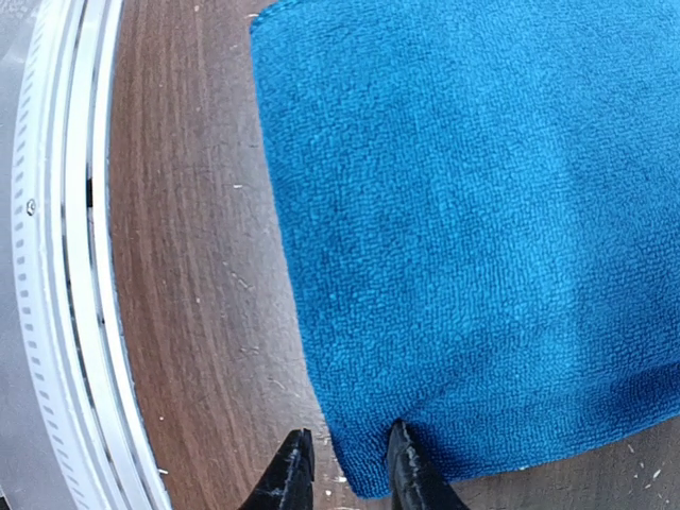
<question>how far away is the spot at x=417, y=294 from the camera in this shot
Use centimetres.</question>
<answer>9.5 cm</answer>
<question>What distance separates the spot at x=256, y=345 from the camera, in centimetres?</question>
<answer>11.2 cm</answer>
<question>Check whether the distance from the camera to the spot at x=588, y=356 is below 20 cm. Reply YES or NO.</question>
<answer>YES</answer>
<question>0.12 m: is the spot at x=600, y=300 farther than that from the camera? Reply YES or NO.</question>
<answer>NO</answer>
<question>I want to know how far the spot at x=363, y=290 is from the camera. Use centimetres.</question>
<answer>9.9 cm</answer>
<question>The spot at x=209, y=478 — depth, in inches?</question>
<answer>4.9 in</answer>
